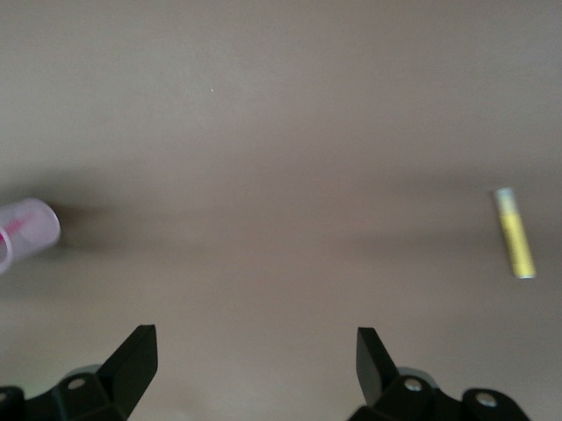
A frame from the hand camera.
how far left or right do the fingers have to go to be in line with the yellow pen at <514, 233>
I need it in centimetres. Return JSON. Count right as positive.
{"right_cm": 32.2}
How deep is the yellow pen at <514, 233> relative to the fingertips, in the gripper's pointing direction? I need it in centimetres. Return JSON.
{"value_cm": 28.5}
